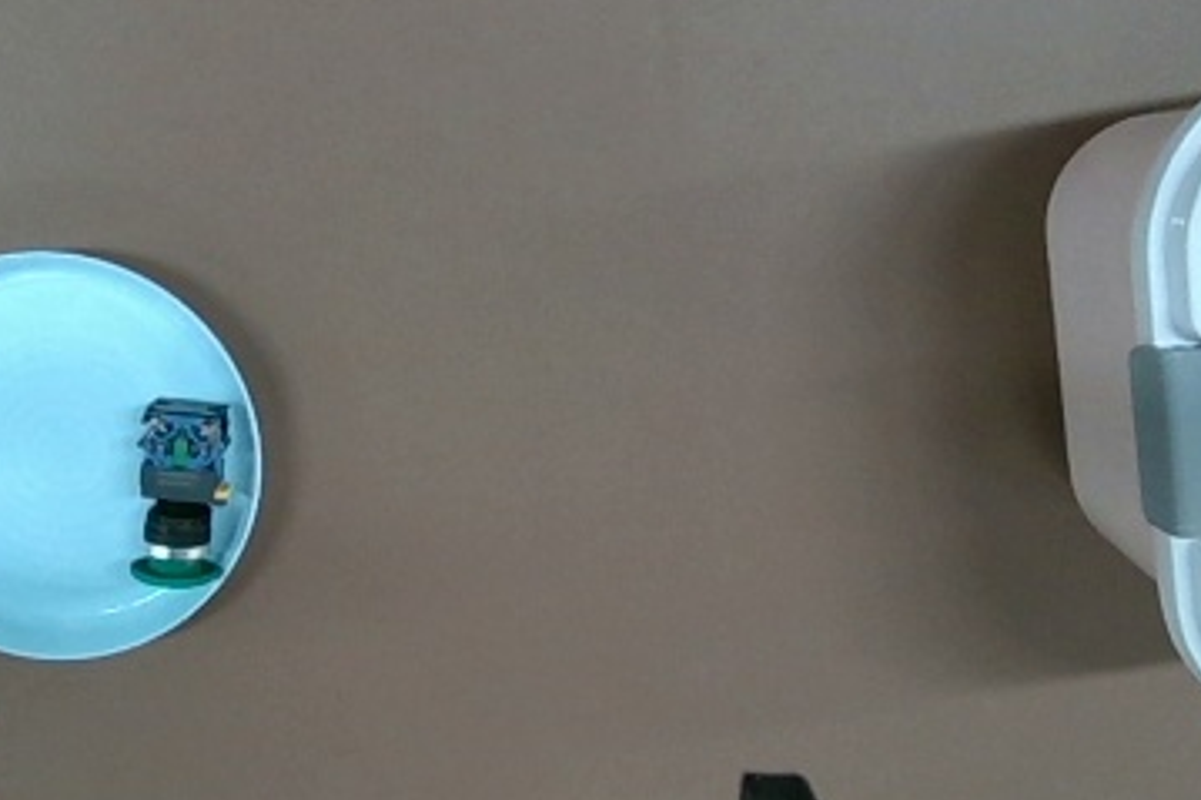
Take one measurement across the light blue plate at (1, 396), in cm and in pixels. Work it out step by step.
Real size ~ 18.3 cm
Edges: (51, 252), (51, 657)
Size in the image = 657 - 252 = 405 px
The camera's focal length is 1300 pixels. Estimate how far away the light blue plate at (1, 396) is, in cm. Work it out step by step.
Depth = focal length * real size / size in the image = 1300 * 18.3 / 405 = 58.7 cm
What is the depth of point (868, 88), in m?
0.56
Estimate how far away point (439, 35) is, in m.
0.56
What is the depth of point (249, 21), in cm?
55.7
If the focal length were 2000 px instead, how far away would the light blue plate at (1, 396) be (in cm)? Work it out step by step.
Depth = focal length * real size / size in the image = 2000 * 18.3 / 405 = 90.4 cm
